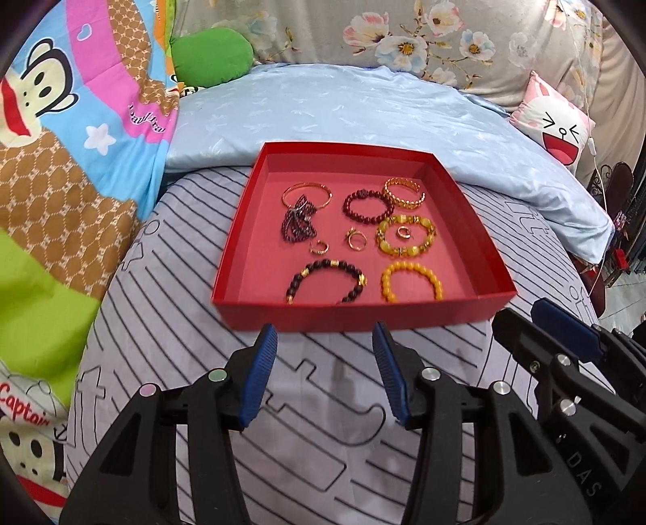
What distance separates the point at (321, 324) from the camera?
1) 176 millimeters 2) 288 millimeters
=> 1)
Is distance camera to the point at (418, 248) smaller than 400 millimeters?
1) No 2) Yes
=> 2)
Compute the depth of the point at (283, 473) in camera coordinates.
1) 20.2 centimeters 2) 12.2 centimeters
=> 2)
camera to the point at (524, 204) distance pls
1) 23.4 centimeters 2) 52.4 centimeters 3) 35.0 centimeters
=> 3)
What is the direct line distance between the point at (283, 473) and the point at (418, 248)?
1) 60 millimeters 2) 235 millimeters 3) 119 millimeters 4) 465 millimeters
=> 2)
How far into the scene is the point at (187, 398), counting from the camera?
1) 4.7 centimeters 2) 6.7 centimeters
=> 2)
